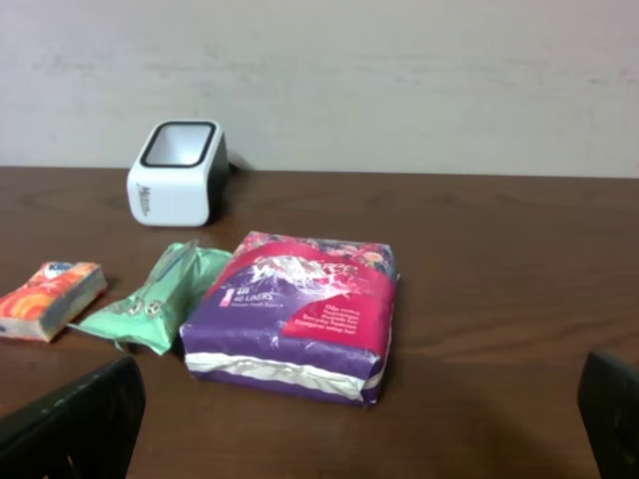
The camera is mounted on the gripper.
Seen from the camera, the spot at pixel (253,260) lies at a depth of twelve inches.
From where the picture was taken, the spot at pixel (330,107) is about twenty-two inches away.
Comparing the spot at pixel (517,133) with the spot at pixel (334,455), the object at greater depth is the spot at pixel (517,133).
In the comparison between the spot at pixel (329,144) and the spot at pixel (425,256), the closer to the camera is the spot at pixel (425,256).
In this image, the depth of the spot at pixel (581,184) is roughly twenty-one inches.
